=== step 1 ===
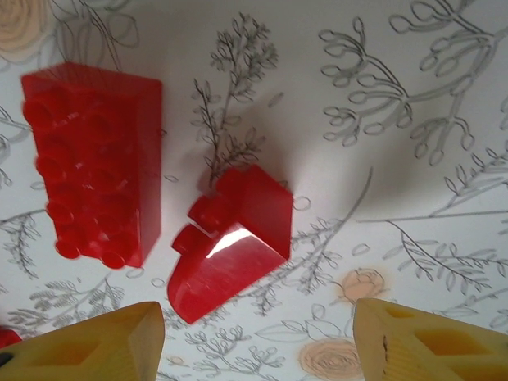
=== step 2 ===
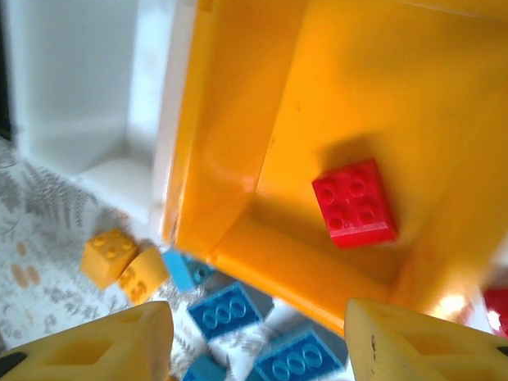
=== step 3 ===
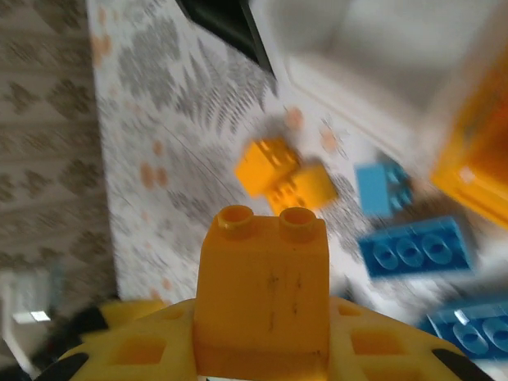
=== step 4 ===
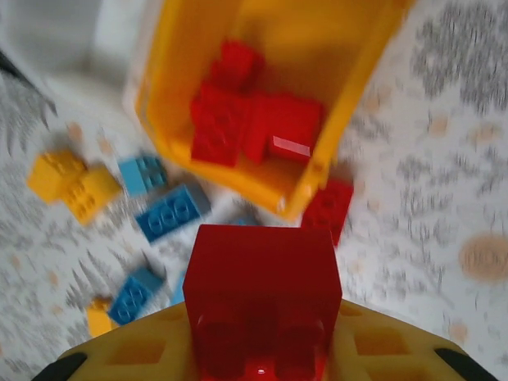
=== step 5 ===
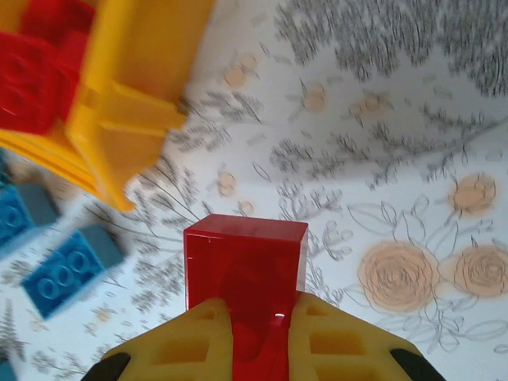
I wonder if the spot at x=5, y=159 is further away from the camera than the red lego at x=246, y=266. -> Yep.
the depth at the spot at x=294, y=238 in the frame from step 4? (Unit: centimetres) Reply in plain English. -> The depth of the spot at x=294, y=238 in the frame from step 4 is 7.7 cm.
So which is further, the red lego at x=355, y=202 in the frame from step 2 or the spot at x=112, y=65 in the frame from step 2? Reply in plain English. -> Between the red lego at x=355, y=202 in the frame from step 2 and the spot at x=112, y=65 in the frame from step 2, the object deeper in the scene is the spot at x=112, y=65 in the frame from step 2.
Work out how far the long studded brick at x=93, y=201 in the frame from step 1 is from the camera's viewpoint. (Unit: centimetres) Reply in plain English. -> From the lens, the long studded brick at x=93, y=201 in the frame from step 1 is about 9.9 cm away.
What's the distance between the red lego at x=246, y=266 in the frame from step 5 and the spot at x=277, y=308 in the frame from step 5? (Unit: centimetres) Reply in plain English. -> Going straight from the red lego at x=246, y=266 in the frame from step 5 to the spot at x=277, y=308 in the frame from step 5 covers 1.4 cm.
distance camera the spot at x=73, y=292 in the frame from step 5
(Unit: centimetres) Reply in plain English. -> Along the camera's viewing axis, the spot at x=73, y=292 in the frame from step 5 is 20.2 cm out.
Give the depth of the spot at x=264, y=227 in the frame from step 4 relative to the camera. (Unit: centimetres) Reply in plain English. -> The photo places the spot at x=264, y=227 in the frame from step 4 at a depth of 8.0 cm.
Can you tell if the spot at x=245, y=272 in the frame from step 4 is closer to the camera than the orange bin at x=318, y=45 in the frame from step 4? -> Yep.
